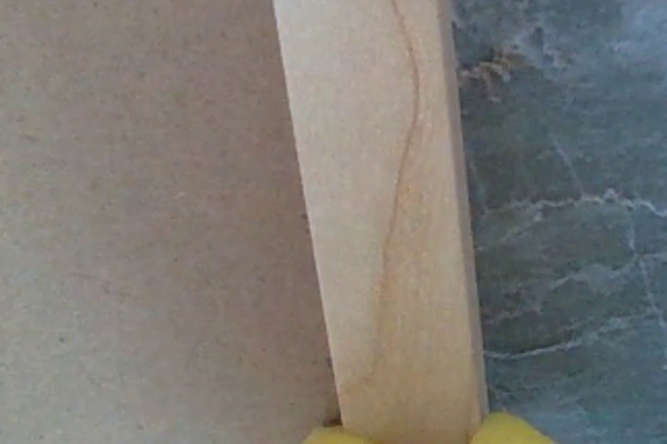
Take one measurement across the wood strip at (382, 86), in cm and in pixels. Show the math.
Actual size ≈ 1.6 cm
Edges: (290, 100), (453, 76)
Apparent size = √((453 - 290)² + (100 - 76)²) = 165 px
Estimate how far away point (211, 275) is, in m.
0.10
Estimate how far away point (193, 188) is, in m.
0.10
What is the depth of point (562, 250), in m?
0.10
